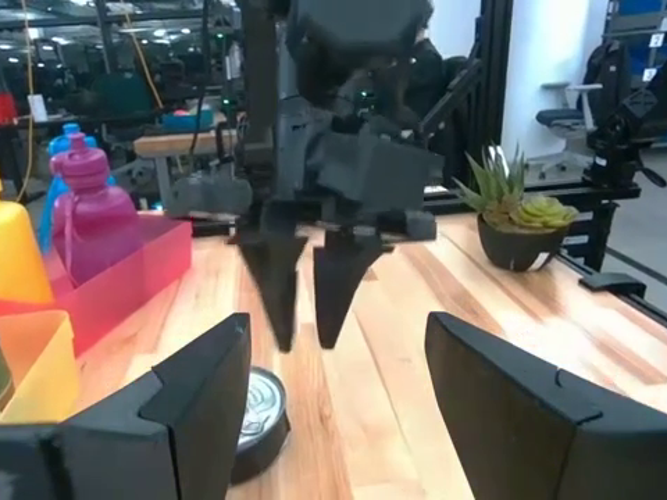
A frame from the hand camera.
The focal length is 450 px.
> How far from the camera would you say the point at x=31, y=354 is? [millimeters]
362 mm.
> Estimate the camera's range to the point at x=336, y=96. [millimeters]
266 mm.
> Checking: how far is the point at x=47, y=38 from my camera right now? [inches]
135.3 in.
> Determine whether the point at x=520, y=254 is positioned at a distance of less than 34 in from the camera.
Yes.
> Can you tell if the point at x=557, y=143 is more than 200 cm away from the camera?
Yes.
